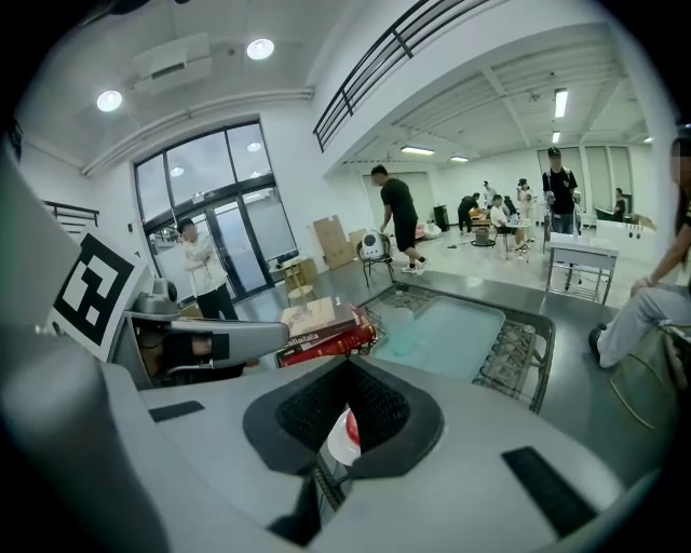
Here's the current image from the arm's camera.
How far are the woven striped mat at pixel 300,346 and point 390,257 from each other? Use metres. I can't spot any woven striped mat.
Can the camera see the tray right now? Answer yes or no. Yes
I need to know which is nearer the camera, point 222,306 or point 252,309. Point 222,306
